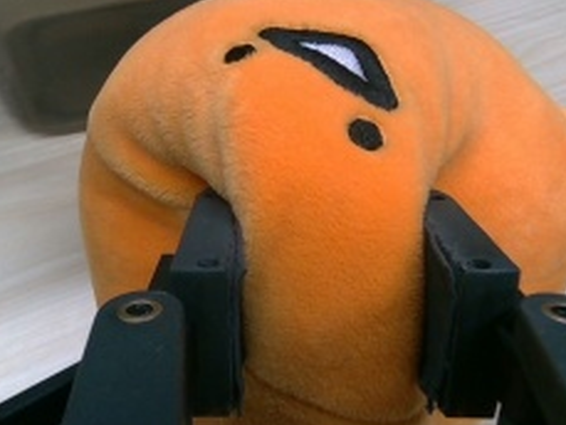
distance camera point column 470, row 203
About 10.1cm.

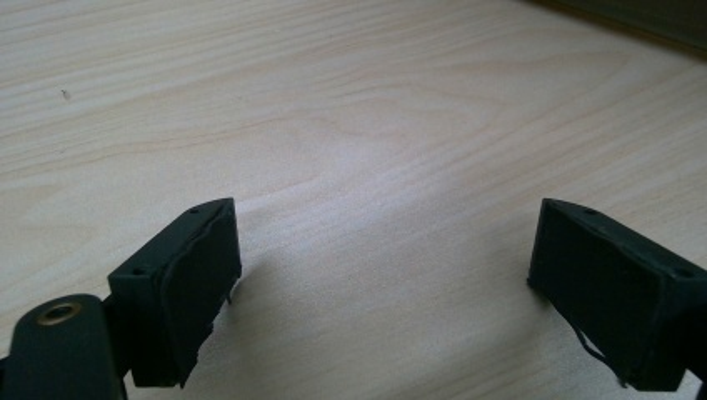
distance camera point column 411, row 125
About 12.8cm.

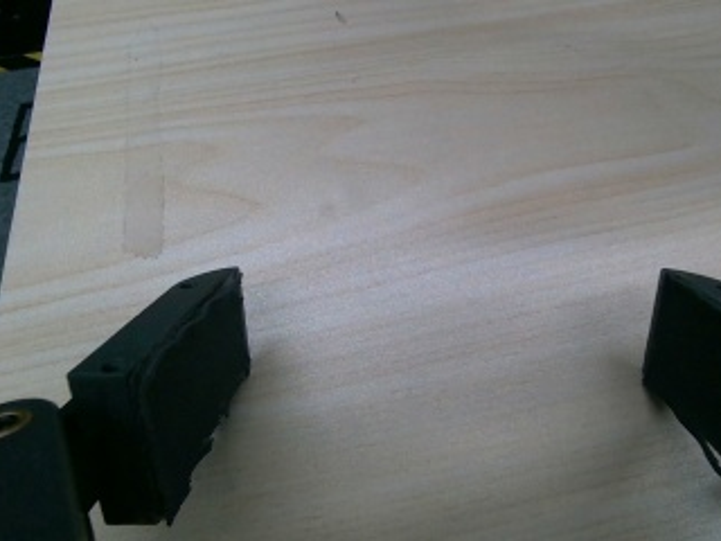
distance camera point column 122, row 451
About 6.6cm.

